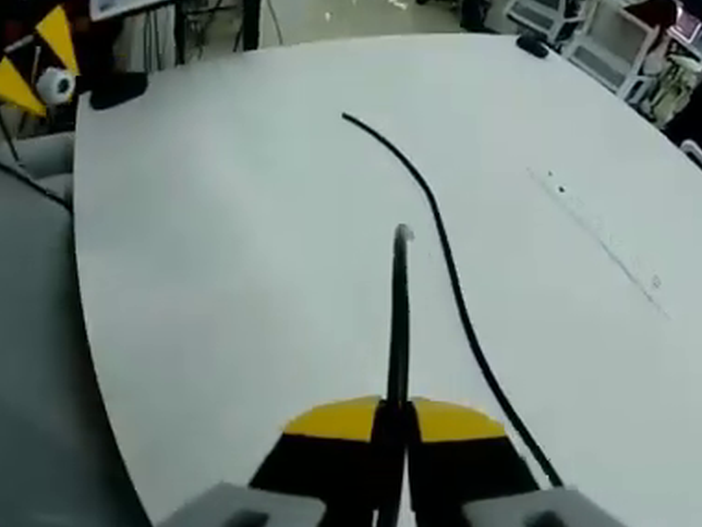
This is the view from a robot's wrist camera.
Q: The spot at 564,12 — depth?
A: Close to 202.5 cm.
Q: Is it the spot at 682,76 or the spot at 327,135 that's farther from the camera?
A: The spot at 682,76 sits farther back.
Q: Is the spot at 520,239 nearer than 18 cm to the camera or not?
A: no
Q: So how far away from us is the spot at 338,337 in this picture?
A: 32.9 cm or so.
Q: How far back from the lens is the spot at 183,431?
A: Depth: 26.1 cm.
